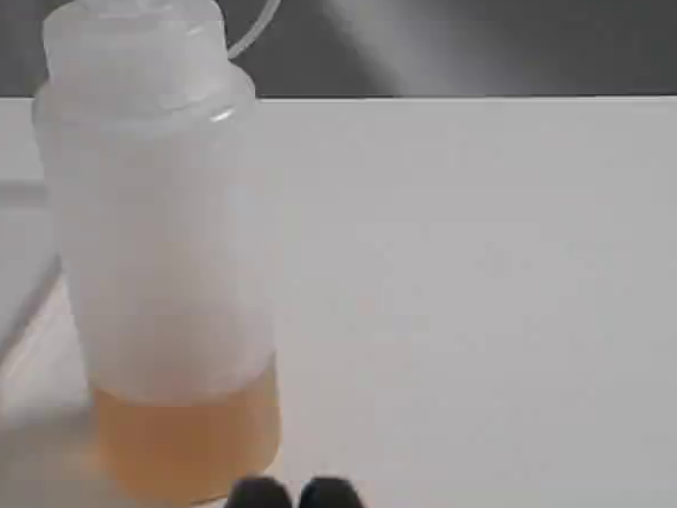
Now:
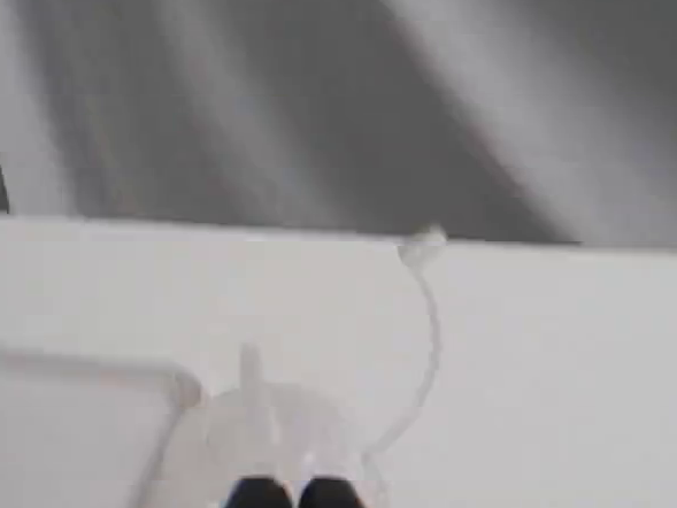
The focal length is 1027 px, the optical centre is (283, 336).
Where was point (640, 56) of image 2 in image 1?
[525, 1]
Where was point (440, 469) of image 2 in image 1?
[340, 242]
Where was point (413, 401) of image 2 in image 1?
[314, 200]
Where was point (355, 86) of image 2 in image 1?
[263, 46]
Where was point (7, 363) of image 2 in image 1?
out of view
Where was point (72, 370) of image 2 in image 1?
out of view
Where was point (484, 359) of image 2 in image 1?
[380, 169]
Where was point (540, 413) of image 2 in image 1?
[432, 200]
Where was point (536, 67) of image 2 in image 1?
[430, 17]
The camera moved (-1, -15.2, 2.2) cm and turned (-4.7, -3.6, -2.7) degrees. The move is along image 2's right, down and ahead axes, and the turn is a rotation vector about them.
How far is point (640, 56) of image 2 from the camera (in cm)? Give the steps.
Match in image 1: (525, 1)
Lens distortion: small
Without the rotation = (525, 1) rotated by (4.7, 3.6, 2.7) degrees = (621, -88)
Shift in y = -88 - 56 = -144 px
Pixels from centre = -88 - 336 = -424 px
Depth = (focal length * move down - pixels from centre * move ahead) / shift = (1027 * (-15.2) - (-424) * 2.2) / (-144) = (-15610.4 - (-932.8)) / (-144) = -14677.6 / (-144) = 101.9 cm
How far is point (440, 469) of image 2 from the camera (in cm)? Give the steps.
Match in image 1: (340, 242)
Lens distortion: small
Without the rotation = (340, 242) rotated by (4.7, 3.6, 2.7) degrees = (412, 160)
Shift in y = 160 - 469 = -309 px
Pixels from centre = 160 - 336 = -176 px
Depth = (focal length * move down - pixels from centre * move ahead) / shift = (1027 * (-15.2) - (-176) * 2.2) / (-309) = (-15610.4 - (-387.2)) / (-309) = -15223.2 / (-309) = 49.3 cm
